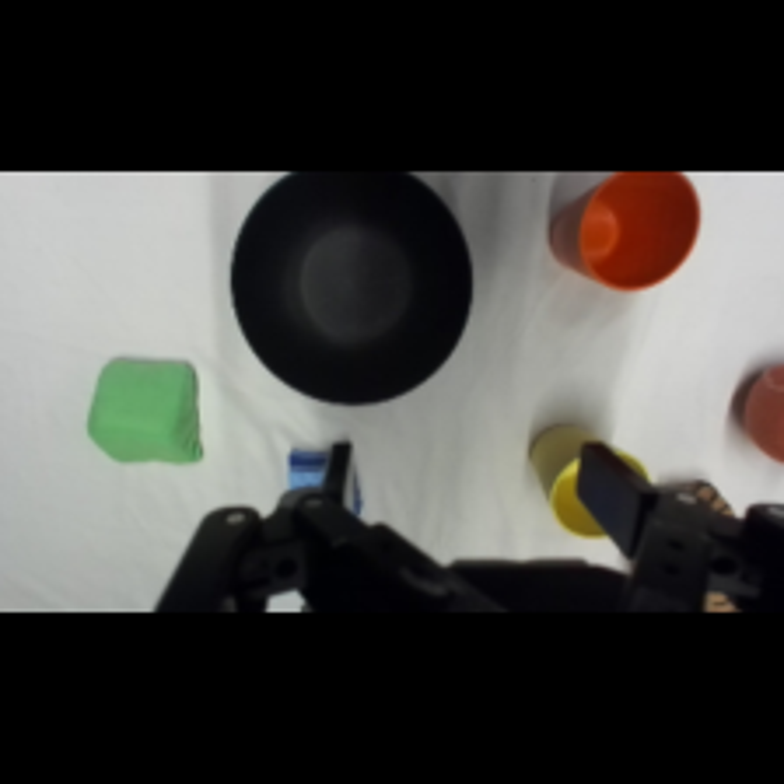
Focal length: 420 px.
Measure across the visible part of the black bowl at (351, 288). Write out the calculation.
Physical size ≈ 17.0 cm
Edges: (236, 288), (470, 288)
Apparent size = 470 - 236 = 234 px
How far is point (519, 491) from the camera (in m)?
0.426
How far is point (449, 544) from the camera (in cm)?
44.3
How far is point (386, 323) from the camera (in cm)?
37.2
